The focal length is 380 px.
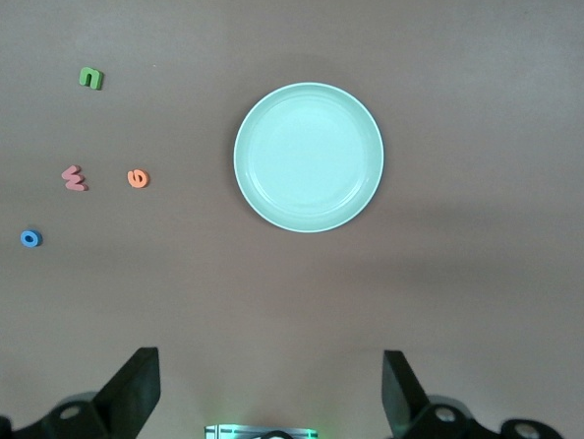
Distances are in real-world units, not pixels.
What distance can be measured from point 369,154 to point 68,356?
57.3cm

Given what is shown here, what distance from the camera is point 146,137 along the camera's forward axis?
522 mm

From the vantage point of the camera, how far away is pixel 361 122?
500 millimetres

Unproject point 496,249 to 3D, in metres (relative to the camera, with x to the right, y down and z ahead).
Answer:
(0.307, 0.045, 0.564)

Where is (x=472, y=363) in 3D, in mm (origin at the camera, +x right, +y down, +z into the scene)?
(299, 239, 619)

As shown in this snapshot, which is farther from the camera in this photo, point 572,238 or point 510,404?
point 510,404

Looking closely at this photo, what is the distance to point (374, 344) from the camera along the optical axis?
2.002 feet

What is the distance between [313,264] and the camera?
0.572m

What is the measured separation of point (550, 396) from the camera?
0.636 metres

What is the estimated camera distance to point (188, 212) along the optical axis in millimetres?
551

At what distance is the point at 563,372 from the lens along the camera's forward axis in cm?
62.3

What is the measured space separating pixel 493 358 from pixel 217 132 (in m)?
0.564

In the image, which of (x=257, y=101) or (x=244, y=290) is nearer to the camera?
(x=257, y=101)

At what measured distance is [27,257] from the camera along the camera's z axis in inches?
22.55

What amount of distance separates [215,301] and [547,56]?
1.891 ft

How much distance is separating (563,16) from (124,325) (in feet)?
2.487

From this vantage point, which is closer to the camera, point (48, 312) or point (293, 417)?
point (48, 312)

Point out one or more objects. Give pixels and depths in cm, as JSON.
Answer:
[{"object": "empty green plate", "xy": [309, 157], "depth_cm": 52.4}]
